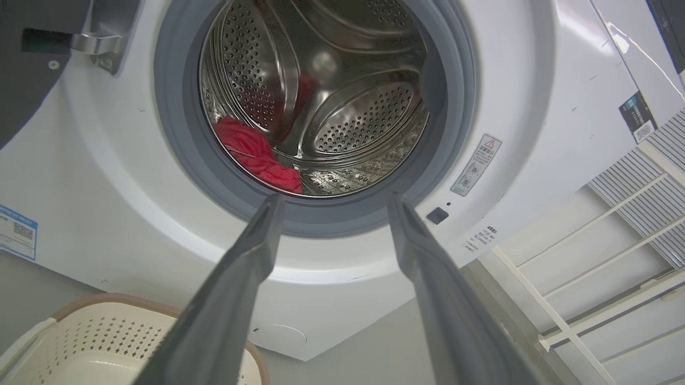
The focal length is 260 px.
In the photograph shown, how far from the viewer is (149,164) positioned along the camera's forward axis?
1.016 feet

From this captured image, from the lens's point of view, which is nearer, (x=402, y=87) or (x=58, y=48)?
(x=58, y=48)

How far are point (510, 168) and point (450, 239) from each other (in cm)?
12.2

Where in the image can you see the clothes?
(256, 155)

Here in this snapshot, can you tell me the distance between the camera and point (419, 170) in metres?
0.34

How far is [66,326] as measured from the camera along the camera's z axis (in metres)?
0.30

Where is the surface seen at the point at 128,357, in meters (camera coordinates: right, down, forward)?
(-0.338, 0.273, 0.391)

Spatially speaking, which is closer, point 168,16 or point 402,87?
point 168,16

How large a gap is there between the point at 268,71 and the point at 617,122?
64.1 centimetres

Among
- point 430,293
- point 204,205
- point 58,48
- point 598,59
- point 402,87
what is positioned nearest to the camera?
point 430,293

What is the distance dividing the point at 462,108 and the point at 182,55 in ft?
0.94

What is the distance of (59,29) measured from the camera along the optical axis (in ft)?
0.59

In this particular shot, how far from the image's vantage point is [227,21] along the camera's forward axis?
56.3 cm

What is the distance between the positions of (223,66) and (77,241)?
1.505ft

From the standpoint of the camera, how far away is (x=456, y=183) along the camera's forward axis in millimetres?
335

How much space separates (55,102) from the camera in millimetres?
247

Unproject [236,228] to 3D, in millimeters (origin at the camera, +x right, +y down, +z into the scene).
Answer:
(-151, 62, 368)

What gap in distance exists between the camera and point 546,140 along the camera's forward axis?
283 millimetres
